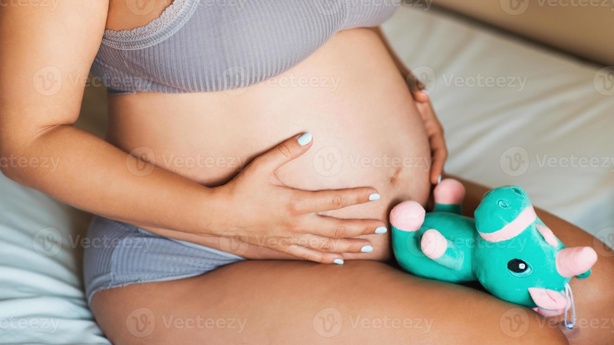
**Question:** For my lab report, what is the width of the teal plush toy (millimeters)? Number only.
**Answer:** 98

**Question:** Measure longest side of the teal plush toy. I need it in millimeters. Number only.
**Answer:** 200

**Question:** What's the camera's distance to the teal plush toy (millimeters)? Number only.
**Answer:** 688

